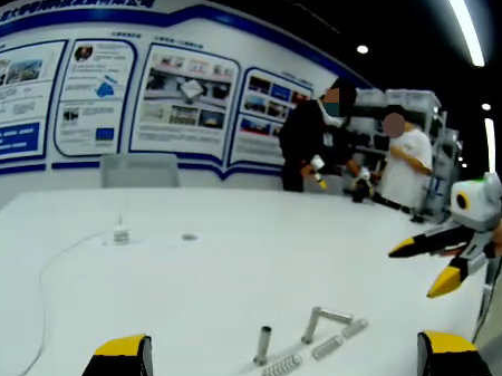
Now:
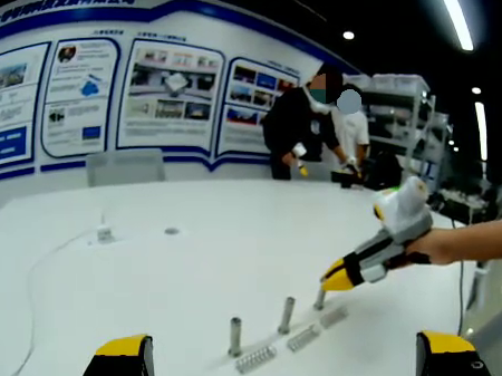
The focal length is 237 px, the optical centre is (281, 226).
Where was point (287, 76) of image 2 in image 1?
[301, 88]
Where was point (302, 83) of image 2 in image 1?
[316, 95]
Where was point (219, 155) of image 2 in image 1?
[231, 164]
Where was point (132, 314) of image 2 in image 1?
[151, 319]
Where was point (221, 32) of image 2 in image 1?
[237, 42]
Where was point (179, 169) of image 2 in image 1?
[191, 176]
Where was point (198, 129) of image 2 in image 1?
[211, 138]
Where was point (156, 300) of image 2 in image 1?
[177, 306]
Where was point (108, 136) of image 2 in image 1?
[122, 139]
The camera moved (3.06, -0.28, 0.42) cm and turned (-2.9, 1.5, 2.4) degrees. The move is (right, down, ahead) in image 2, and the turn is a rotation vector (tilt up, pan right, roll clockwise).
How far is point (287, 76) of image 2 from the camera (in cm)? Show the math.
In image 1: (301, 88)
Lens distortion: too large to triangulate
Depth by eye ≈ 239.2 cm
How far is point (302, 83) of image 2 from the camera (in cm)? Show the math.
In image 1: (316, 95)
Lens distortion: too large to triangulate
Depth by eye ≈ 256.3 cm
